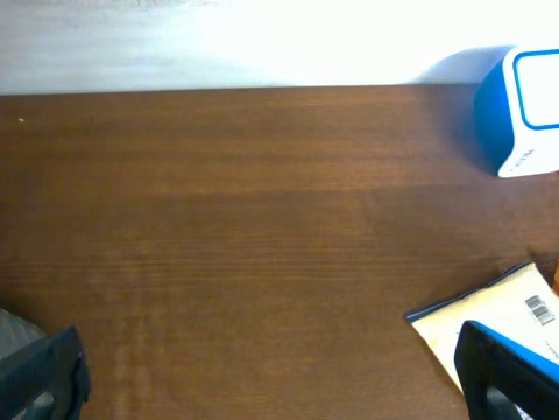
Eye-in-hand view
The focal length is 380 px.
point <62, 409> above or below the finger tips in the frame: below
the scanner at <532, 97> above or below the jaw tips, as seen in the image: above
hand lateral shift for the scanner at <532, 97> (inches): right by 10.7
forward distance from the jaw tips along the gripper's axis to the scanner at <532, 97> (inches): 13.2
